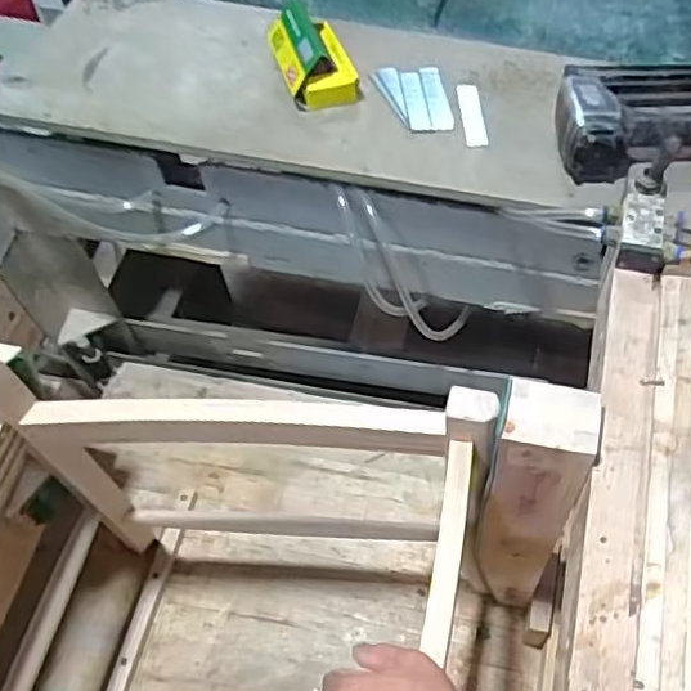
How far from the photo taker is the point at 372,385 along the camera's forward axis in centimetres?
117.6

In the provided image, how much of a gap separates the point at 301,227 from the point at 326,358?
28.0 cm

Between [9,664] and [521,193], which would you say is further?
[9,664]

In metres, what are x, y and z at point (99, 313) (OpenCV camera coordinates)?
(-0.367, -0.034, 1.228)

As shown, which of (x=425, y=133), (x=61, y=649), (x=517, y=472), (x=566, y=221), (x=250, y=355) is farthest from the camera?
(x=250, y=355)

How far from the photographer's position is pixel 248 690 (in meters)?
0.909

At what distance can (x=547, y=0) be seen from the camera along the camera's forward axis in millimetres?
1206

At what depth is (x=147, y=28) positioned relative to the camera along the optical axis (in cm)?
105.2

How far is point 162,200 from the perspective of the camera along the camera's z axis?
3.237 ft

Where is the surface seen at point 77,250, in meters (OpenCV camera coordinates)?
(-0.367, -0.118, 1.153)

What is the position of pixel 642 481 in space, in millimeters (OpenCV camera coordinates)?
(248, 112, 564)

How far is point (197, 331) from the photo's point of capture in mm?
1256

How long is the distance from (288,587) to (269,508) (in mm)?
133

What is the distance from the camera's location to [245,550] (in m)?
1.031

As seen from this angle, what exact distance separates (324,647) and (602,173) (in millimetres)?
679

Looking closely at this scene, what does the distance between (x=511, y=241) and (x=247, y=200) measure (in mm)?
317

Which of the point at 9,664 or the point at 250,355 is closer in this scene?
the point at 9,664

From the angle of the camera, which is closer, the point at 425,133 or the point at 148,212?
the point at 425,133

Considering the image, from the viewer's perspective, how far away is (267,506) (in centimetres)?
108.2

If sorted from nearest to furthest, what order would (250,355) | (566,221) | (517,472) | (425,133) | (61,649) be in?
(517,472) → (566,221) → (425,133) → (61,649) → (250,355)

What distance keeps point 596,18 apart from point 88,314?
2.919ft

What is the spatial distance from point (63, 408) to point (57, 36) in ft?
1.820

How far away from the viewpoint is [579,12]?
3.879ft
